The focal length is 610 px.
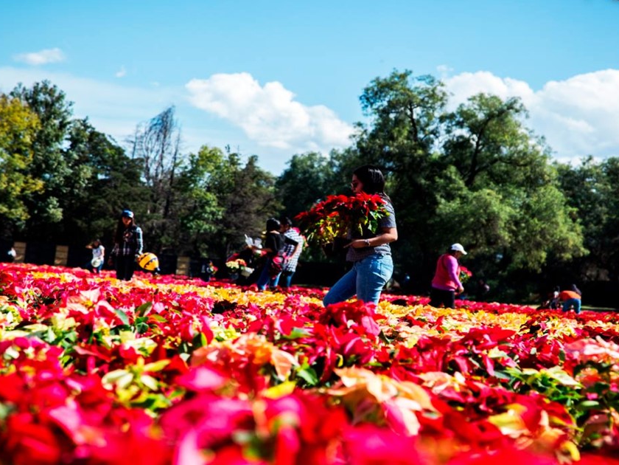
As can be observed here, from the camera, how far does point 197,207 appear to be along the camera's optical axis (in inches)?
1969

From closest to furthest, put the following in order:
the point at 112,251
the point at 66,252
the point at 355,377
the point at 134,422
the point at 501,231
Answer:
the point at 134,422
the point at 355,377
the point at 112,251
the point at 501,231
the point at 66,252

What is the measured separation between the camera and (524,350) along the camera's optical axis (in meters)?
3.04

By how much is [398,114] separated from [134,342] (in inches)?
1305

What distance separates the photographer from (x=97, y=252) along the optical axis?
1901cm

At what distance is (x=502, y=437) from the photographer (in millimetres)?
1631

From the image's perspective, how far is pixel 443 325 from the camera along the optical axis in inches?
213

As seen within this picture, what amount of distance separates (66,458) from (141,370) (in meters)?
0.73

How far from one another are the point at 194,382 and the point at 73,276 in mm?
10694

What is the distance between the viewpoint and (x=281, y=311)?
15.6ft

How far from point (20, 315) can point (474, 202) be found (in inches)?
1120

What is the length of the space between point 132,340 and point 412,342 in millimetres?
1493

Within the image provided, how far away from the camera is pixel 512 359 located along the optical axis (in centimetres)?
282

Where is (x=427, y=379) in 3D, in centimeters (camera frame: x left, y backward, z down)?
(-41, -213, 51)

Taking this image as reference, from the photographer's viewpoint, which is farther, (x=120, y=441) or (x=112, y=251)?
(x=112, y=251)

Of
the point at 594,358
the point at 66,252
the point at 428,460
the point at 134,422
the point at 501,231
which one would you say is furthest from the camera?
the point at 66,252

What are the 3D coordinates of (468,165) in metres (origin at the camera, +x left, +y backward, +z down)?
(-8.99, -34.20, -3.77)

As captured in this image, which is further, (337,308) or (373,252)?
(373,252)

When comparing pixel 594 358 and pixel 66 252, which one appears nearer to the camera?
pixel 594 358

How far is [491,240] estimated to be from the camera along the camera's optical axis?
31.3m

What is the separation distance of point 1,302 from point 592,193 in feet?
173

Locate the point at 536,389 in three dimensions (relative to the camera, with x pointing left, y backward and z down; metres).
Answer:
(-0.93, -2.49, 0.65)

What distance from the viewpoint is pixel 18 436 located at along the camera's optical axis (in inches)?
45.6
